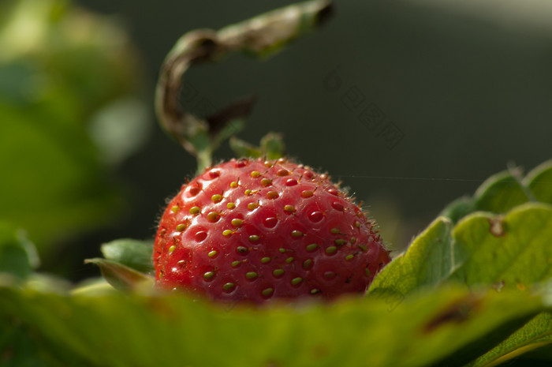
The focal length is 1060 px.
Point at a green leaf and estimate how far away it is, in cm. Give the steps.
Position in the image: (420, 263)
Edge pixels: (371, 293), (451, 238)
Size in the image = √((451 - 371)² + (293 - 238)²) = 97 px
Actual size ≈ 1.1 cm
Depth = focal length · actual size / size in the image = 1060 · 1.1 / 97 = 12.0 cm
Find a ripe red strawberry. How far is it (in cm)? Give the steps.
Position in the image: (265, 234)
Edge pixels: (158, 230), (381, 241)
Size in the image = √((381 - 158)² + (241 - 230)²) = 223 px
Actual size ≈ 2.9 cm
Depth = focal length · actual size / size in the image = 1060 · 2.9 / 223 = 13.8 cm
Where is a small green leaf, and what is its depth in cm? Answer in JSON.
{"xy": [121, 275], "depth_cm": 13.6}
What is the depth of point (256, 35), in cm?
16.1
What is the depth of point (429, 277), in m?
0.12
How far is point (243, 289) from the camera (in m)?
0.13
